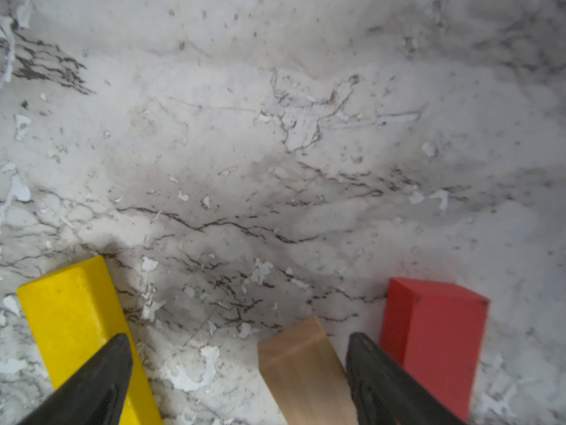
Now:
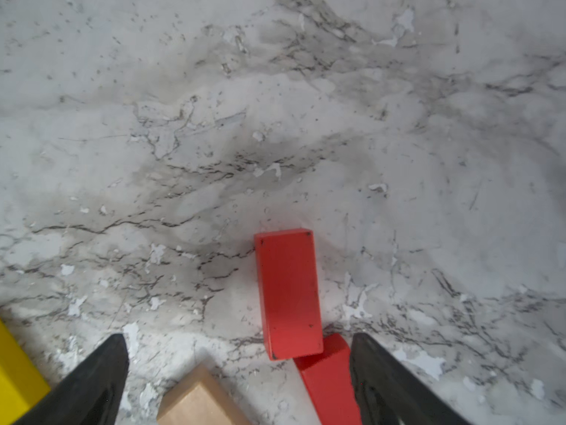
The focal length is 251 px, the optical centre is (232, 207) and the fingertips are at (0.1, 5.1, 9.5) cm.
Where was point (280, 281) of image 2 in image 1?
[427, 354]
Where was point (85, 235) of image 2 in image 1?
[178, 228]
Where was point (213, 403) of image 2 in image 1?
out of view
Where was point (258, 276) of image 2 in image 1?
[383, 332]
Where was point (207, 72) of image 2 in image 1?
[381, 44]
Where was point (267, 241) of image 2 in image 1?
[427, 298]
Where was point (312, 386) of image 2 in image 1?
out of view
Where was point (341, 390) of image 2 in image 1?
out of view
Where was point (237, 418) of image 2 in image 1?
out of view
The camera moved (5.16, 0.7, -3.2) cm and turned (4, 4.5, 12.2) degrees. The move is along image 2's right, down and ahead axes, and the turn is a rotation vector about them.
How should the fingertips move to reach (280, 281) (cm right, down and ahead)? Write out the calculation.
In image 1: (427, 354)
Lens distortion: small
With the camera's turn undone = (427, 354) rotated by (-4, -4.5, -12.2) degrees = (431, 326)
Disparity in x = 431 - 280 = 151 px
Pixels from centre = 431 - 232 = 199 px
Depth = (focal length * move right - pixels from centre * move ahead) / disparity = (251 * 5.16 - 199 * (-3.2)) / 151 = (1295.16 - (-636.8)) / 151 = 1931.96 / 151 = 12.8 cm
Right of the camera: about 2.5 cm
Down from the camera: about 3.5 cm
From the fingertips = (right, down, depth) - fingertips = (2.5, 3.5, 12.8) - (0.1, 5.1, 9.5) = (2.4, -1.6, 3.3) cm
Between the fingers? no
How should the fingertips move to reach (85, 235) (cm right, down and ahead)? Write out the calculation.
In image 1: (178, 228)
Lens distortion: small
With the camera's turn undone = (178, 228) rotated by (-4, -4.5, -12.2) degrees = (164, 260)
Disparity in x = 164 - 85 = 79 px
Pixels from centre = 164 - 232 = -68 px
Depth = (focal length * move right - pixels from centre * move ahead) / disparity = (251 * 5.16 - (-68) * (-3.2)) / 79 = (1295.16 - 217.6) / 79 = 1077.56 / 79 = 13.6 cm
Right of the camera = (x - centre x) * depth / focal length = (85 - 232) * 13.6 / 251 = -8.0 cm
Down from the camera = (y - centre y) * depth / focal length = (235 - 207) * 13.6 / 251 = 1.5 cm
From the fingertips = (right, down, depth) - fingertips = (-8.0, 1.5, 13.6) - (0.1, 5.1, 9.5) = (-8.1, -3.6, 4.1) cm
Between the fingers? no
